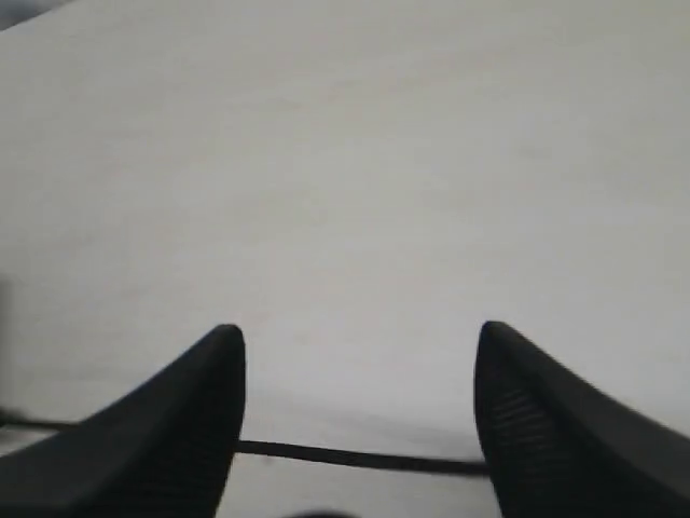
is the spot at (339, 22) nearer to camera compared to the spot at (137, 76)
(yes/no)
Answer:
Yes
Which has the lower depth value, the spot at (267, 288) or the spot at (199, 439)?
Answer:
It looks like the spot at (199, 439) is nearer.
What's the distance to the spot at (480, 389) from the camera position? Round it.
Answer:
Roughly 5in from the viewpoint.
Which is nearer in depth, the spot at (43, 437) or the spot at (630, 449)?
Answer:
the spot at (630, 449)
